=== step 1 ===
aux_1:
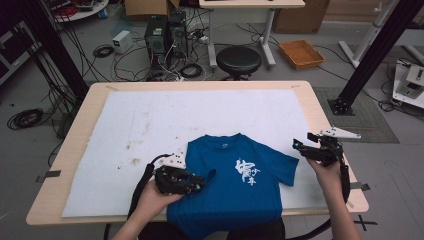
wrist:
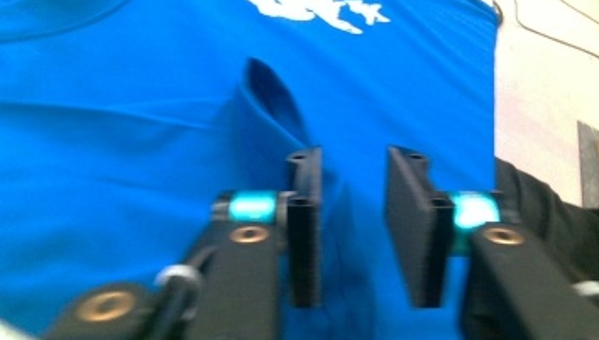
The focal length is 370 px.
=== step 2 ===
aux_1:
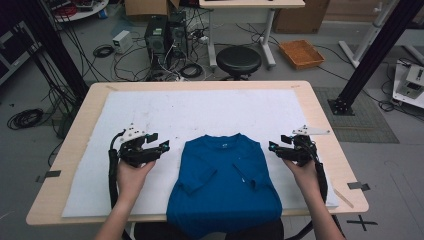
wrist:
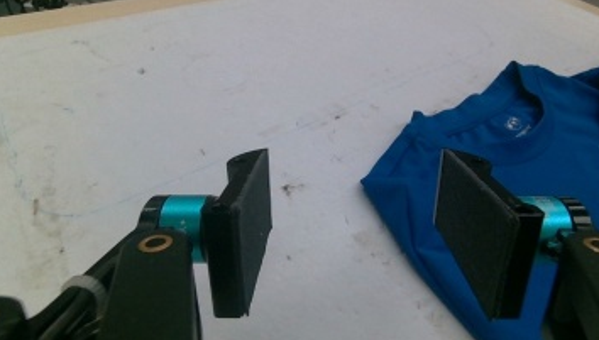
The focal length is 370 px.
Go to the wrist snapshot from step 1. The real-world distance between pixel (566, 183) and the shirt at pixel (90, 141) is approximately 143.5 cm.
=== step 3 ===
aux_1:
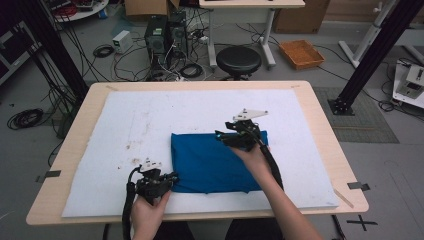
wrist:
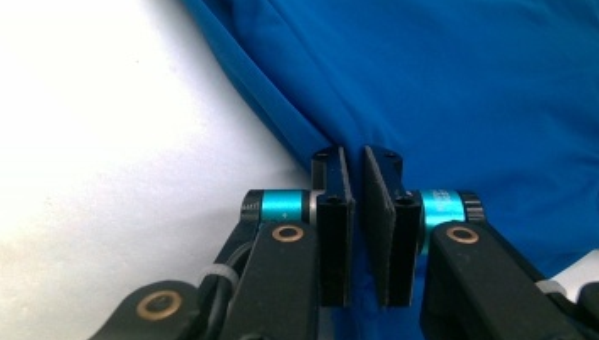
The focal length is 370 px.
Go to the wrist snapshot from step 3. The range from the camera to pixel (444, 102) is 14.8 cm.
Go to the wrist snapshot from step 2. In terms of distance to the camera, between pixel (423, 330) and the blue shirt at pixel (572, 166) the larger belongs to the blue shirt at pixel (572, 166).
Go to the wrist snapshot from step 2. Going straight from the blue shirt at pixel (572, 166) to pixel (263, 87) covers 22.6 cm.
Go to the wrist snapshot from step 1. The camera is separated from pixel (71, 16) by 16.1 cm.
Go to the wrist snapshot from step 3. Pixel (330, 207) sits 7.9 cm from the camera.
